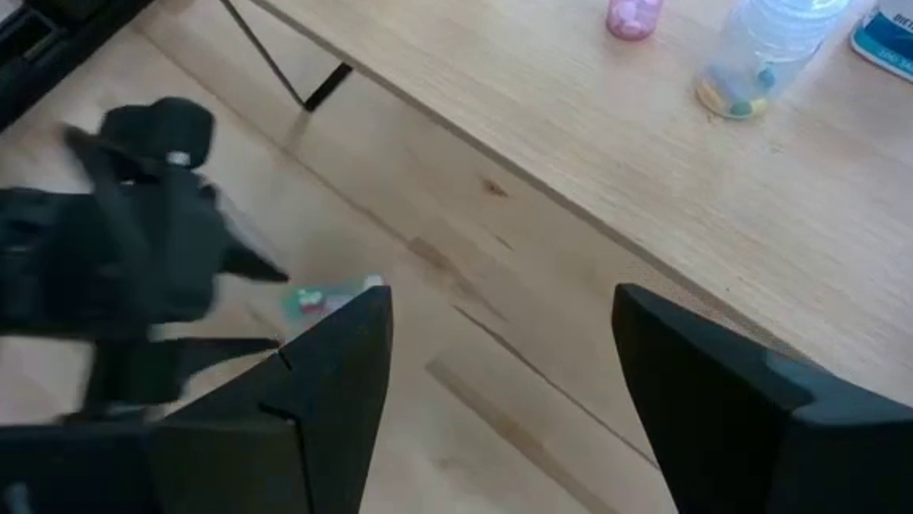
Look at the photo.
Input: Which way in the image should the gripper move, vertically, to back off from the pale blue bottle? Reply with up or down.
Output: down
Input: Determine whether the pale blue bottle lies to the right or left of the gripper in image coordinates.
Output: right
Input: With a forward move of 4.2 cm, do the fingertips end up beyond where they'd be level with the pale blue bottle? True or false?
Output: false
